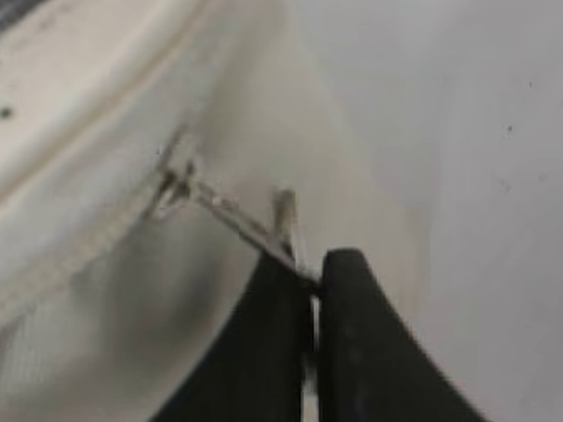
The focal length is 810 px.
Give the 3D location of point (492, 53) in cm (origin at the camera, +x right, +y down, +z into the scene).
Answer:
(6.1, -4.5, 22.9)

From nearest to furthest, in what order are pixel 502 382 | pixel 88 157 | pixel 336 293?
pixel 88 157, pixel 336 293, pixel 502 382

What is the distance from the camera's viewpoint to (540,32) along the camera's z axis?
22.6 cm

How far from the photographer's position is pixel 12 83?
0.08 meters

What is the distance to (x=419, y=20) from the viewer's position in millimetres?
243

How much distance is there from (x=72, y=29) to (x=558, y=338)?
15.1cm

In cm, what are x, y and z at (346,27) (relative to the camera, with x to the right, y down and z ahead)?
(2.0, -5.8, 25.2)

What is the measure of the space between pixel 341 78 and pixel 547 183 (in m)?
0.07

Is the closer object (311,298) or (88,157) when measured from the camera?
(88,157)

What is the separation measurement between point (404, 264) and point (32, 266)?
14.7 centimetres

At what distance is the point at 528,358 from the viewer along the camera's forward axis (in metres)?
0.20

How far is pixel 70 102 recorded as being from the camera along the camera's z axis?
7.7 cm

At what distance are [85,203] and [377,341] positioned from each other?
0.04 m

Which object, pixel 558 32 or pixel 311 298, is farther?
pixel 558 32

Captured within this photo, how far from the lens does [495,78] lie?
8.90 inches

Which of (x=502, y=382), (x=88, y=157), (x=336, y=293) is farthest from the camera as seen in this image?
(x=502, y=382)

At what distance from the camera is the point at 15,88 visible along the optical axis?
3.15 inches

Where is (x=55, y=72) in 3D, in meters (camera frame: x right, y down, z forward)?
(-0.022, -0.013, 0.079)

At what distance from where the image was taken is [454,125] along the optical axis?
0.23 metres

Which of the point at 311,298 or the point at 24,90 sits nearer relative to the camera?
the point at 24,90

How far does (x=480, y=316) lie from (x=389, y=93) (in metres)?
0.07

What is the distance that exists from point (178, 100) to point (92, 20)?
0.038 feet

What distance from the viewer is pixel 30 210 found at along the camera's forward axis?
0.08 meters
